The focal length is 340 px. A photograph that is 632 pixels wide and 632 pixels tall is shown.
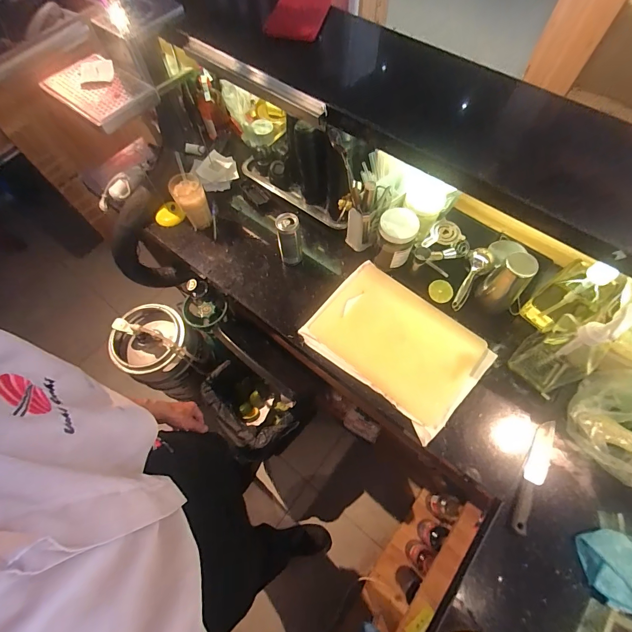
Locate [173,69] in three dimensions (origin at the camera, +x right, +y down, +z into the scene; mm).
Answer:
(-382, -661, 907)

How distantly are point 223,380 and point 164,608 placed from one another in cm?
103.1

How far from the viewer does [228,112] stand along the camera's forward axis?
39.96 inches

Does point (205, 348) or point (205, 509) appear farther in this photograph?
point (205, 348)

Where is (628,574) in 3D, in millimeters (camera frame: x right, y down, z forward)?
(532, 441, 575)

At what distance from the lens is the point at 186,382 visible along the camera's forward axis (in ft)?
3.843

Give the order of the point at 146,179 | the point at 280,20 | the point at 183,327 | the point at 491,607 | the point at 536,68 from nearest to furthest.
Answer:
the point at 491,607
the point at 280,20
the point at 146,179
the point at 183,327
the point at 536,68

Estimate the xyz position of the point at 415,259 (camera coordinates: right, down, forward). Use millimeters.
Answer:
(241, -135, 815)

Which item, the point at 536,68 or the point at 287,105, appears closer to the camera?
the point at 287,105

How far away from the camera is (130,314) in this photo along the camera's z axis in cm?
111.1

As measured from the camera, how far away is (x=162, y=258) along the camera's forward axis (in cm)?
114.5

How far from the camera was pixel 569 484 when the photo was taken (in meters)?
0.681

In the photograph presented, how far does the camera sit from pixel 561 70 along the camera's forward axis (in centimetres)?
159.3

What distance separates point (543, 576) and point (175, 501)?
65.1 centimetres

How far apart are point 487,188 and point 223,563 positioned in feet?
3.653

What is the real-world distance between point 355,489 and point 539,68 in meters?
2.121

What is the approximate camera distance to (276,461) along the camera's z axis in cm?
136.3

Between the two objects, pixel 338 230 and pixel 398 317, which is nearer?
pixel 398 317

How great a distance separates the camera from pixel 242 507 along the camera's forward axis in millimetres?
1021

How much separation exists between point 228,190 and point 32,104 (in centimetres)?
82.6

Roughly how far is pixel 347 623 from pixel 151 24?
178.9cm

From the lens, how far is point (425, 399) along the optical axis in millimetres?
744

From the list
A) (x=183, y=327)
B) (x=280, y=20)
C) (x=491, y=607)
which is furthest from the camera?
(x=183, y=327)
